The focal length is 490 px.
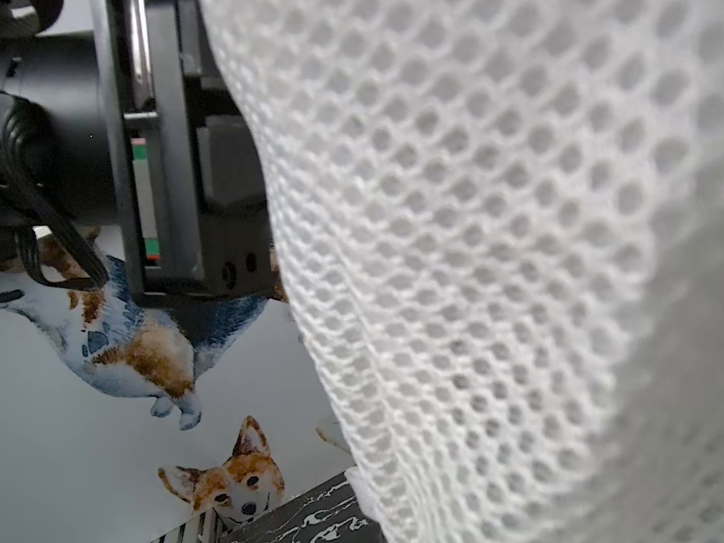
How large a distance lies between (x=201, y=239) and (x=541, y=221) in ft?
0.35

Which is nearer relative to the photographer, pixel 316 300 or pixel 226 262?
pixel 316 300

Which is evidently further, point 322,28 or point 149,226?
point 149,226

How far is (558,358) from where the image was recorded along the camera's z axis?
0.155ft

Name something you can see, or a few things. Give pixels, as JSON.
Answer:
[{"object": "mesh", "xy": [722, 279]}]

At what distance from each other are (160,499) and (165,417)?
0.378 feet

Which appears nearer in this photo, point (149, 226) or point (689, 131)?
point (689, 131)

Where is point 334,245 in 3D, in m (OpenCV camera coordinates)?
(-0.003, -0.003, 0.064)

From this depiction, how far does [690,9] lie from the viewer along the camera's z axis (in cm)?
4.0

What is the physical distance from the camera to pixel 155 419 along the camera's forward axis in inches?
26.04

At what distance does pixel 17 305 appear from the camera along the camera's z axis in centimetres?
61.2

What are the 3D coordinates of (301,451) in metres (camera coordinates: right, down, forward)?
(-0.087, 0.249, 0.707)

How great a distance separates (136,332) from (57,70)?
53.3 cm

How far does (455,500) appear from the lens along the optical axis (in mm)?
58

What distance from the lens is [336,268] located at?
67 millimetres

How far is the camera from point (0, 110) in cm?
16.1

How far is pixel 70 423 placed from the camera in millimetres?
642

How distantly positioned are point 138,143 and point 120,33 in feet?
0.08
